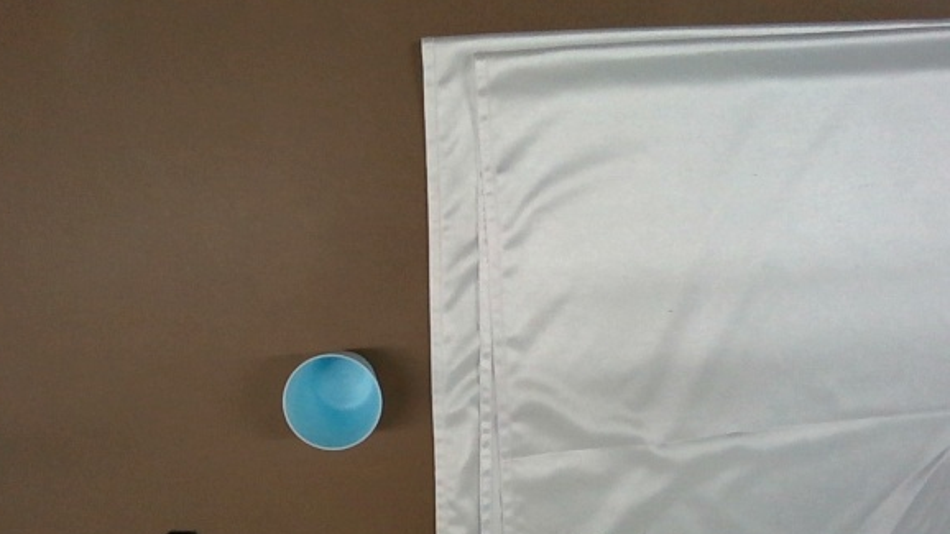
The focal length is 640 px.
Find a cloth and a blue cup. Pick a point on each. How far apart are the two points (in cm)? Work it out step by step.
Cloth: pixel (689, 224), depth ≈ 56.2 cm
Blue cup: pixel (331, 400), depth ≈ 57.4 cm
Offset across the image ≈ 35.5 cm
Depth offset = 57.4 - 56.2 = 1.2 cm
Straight-line distance = sqrt(offset across the image^2 + depth offset^2) = sqrt(35.5^2 + 1.2^2) = 35.5 cm
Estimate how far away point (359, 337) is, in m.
0.571
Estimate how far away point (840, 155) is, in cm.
55.8
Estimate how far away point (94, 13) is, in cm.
53.4
